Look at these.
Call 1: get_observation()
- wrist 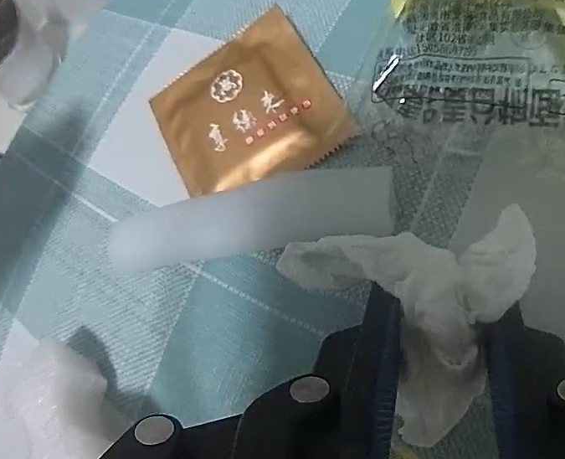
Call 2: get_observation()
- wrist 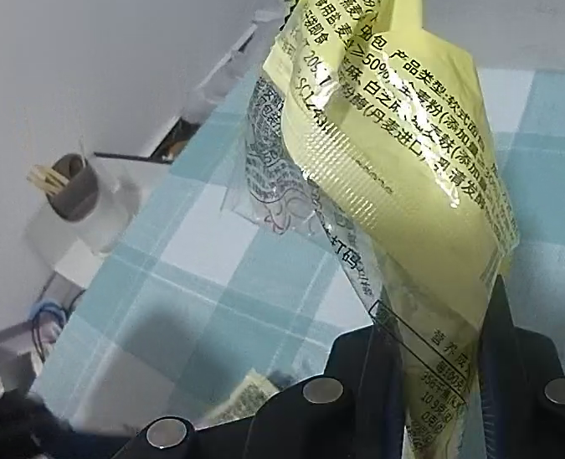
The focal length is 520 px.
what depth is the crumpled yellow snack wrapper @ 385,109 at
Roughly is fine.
~9 centimetres.
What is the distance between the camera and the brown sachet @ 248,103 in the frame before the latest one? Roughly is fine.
~18 centimetres.
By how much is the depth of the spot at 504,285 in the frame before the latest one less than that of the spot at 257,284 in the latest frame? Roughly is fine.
21 centimetres.
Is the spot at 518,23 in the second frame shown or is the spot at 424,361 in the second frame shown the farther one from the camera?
The spot at 518,23 in the second frame shown.
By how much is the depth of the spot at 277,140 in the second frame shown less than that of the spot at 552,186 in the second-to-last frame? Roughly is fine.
3 centimetres.
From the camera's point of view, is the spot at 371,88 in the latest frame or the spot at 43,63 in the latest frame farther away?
The spot at 43,63 in the latest frame.
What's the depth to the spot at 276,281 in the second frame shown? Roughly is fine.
~31 centimetres.
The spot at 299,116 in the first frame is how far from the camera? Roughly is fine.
~17 centimetres.
